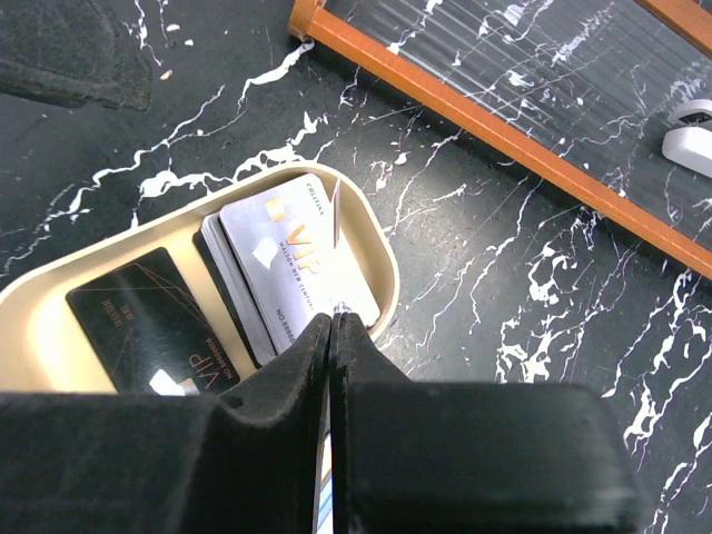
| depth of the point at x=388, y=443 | 1.4 in |
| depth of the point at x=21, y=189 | 8.8 in |
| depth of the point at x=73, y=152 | 9.1 in |
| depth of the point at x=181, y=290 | 9.2 in |
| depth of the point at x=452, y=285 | 11.3 in |
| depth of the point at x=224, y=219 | 8.5 in |
